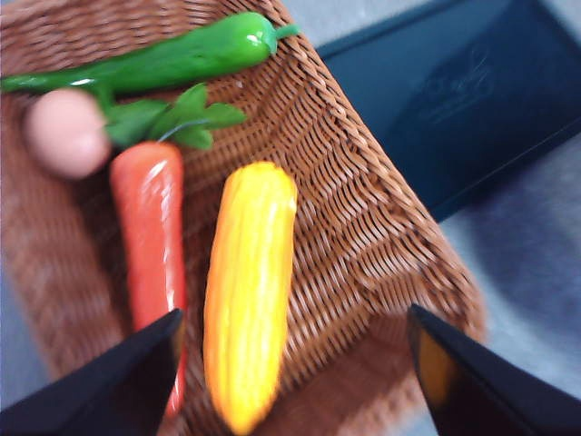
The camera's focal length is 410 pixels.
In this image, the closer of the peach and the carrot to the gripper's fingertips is the carrot.
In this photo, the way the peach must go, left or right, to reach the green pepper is right.
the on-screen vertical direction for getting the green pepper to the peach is down
